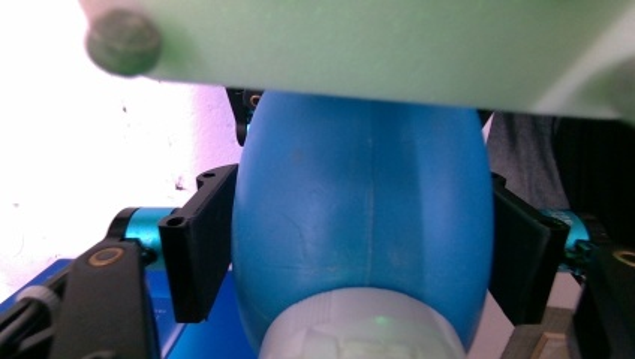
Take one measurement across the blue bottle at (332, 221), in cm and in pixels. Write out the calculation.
Actual size ~ 5.1 cm
Edges: (234, 221), (491, 221)
Apparent size = 491 - 234 = 257 px
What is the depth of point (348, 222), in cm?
5.8
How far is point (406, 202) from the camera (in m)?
0.058
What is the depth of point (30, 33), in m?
0.239
